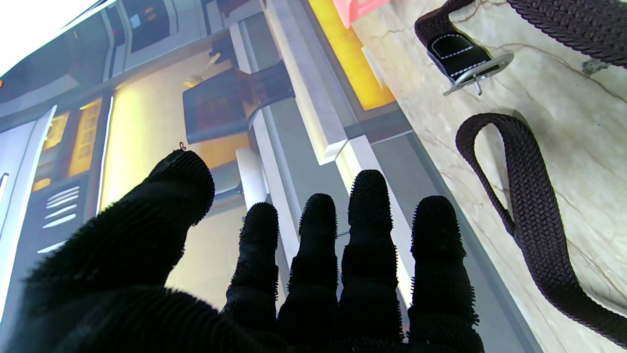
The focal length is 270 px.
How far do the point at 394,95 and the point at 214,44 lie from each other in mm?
480

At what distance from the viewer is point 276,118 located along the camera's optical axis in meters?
0.550

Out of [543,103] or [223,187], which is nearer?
[543,103]

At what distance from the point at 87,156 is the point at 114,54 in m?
0.365

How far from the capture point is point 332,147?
19.72 inches

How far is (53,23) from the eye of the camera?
881 mm

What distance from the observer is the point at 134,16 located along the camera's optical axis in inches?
33.28

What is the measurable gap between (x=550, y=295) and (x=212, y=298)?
16.47 inches

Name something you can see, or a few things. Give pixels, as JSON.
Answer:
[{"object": "metal buckle", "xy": [478, 73]}]

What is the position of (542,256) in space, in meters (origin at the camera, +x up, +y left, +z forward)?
(-0.060, -0.202, 0.226)

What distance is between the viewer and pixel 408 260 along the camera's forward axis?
39.9 centimetres

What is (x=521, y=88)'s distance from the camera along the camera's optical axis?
0.198m

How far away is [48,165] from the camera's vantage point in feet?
2.113

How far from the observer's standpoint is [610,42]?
0.349ft

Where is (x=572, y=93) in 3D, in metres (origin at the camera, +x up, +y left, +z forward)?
(0.056, -0.161, 0.159)

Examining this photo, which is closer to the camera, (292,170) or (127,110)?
(292,170)

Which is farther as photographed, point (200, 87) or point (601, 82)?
point (200, 87)

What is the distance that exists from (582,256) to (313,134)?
404 mm
